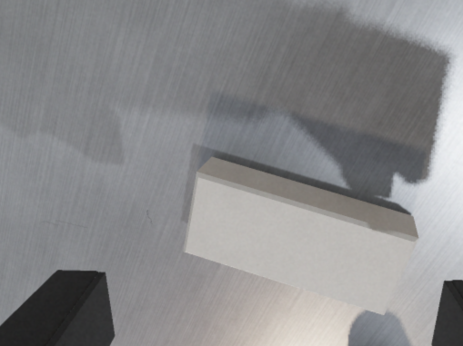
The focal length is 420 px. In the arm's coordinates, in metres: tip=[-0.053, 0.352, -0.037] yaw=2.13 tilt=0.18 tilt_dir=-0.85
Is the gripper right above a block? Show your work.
Block: at (299, 234)
Spot straight below the gripper: (298, 221)
Offset right in the image ≈ 0.000 m
Offset up in the image ≈ -0.004 m
Image right, in the arm's axes = (cos(yaw), sin(yaw)) = (cos(2.13), sin(2.13)) = (-0.531, 0.848)
Image up, in the arm's axes = (-sin(yaw), cos(yaw)) = (-0.848, -0.531)
Move = offset right × image right + offset up × image up = 0.000 × (-0.531, 0.848) + (-0.004) × (-0.848, -0.531) = (0.003, 0.002) m
New position = tip + move = (-0.053, 0.352) + (0.003, 0.002) = (-0.050, 0.354) m
Length of the move = √(0.003² + 0.002²) = 0.004 m
Lined up (within 0.02 m)? 0.004 < 0.02, so yes
